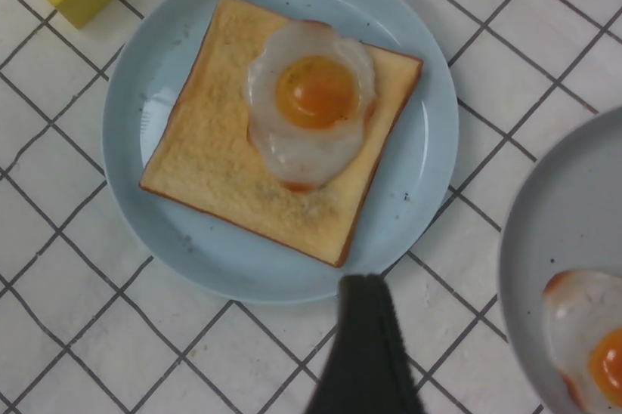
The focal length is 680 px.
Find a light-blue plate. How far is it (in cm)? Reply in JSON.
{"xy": [234, 263], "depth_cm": 36.5}
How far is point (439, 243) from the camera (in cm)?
35.5
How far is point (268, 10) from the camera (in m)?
0.377
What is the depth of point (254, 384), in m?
0.353
